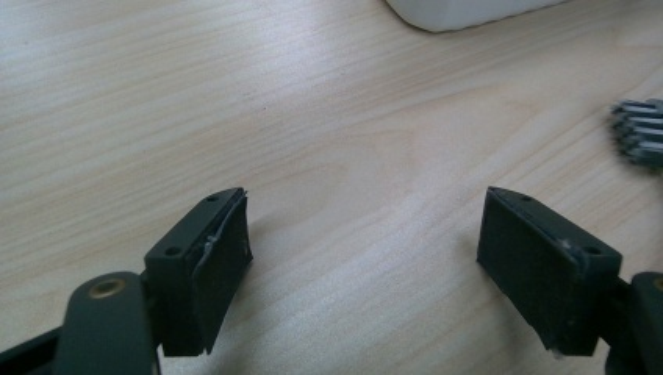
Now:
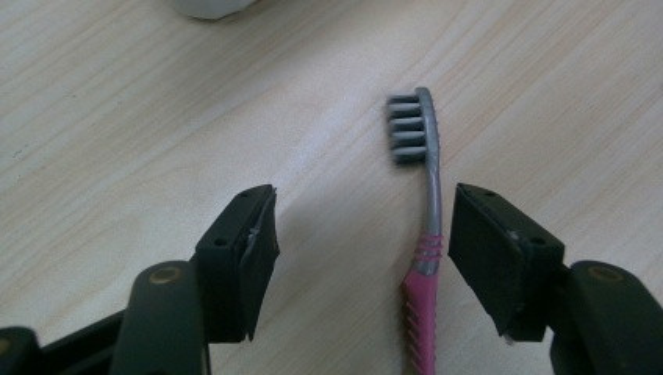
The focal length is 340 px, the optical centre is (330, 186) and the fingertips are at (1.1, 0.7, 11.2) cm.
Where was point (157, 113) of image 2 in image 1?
[375, 86]
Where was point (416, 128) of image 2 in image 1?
[662, 129]
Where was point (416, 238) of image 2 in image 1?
out of view
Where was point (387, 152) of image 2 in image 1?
[615, 155]
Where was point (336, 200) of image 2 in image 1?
[562, 190]
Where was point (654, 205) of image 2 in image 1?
out of view
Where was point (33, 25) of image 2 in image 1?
[284, 18]
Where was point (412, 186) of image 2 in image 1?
[651, 193]
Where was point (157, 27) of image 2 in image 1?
[383, 32]
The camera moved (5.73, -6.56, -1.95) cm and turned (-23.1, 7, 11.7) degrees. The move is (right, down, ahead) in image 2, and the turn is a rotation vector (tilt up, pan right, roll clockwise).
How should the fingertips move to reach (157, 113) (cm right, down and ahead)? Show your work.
Match in image 1: (375, 86)
Lens distortion: small
With the camera's turn undone = (375, 86) rotated by (23.1, -7, -11.7) degrees = (296, -97)
Shift in y = -97 - 113 = -210 px
Pixels from centre = -97 - 186 = -283 px
Depth = (focal length * move down - pixels from centre * move ahead) / shift = (340 * (-6.56) - (-283) * (-1.95)) / (-210) = (-2230.4 - 551.85) / (-210) = -2782.25 / (-210) = 13.2 cm
Right of the camera = (x - centre x) * depth / focal length = (157 - 330) * 13.2 / 340 = -6.7 cm
Down from the camera = (y - centre y) * depth / focal length = (113 - 186) * 13.2 / 340 = -2.8 cm
From the fingertips = (right, down, depth) - fingertips = (-6.7, -2.8, 13.2) - (1.1, 0.7, 11.2) = (-7.8, -3.5, 2.0) cm
Would the fingertips close on that exact spot? no
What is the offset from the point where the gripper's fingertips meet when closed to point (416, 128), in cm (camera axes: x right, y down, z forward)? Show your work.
Match in image 1: (662, 129)
Lens distortion: small
With the camera's turn undone = (662, 129) rotated by (23.1, -7, -11.7) degrees = (611, -88)
Shift in y = -88 - 128 = -216 px
Pixels from centre = -88 - 186 = -274 px
Depth = (focal length * move down - pixels from centre * move ahead) / shift = (340 * (-6.56) - (-274) * (-1.95)) / (-216) = (-2230.4 - 534.3) / (-216) = -2764.7 / (-216) = 12.8 cm
Right of the camera = (x - centre x) * depth / focal length = (416 - 330) * 12.8 / 340 = 3.2 cm
Down from the camera = (y - centre y) * depth / focal length = (128 - 186) * 12.8 / 340 = -2.2 cm
From the fingertips = (right, down, depth) - fingertips = (3.2, -2.2, 12.8) - (1.1, 0.7, 11.2) = (2.1, -2.9, 1.6) cm
Would the fingertips close on that exact spot? no
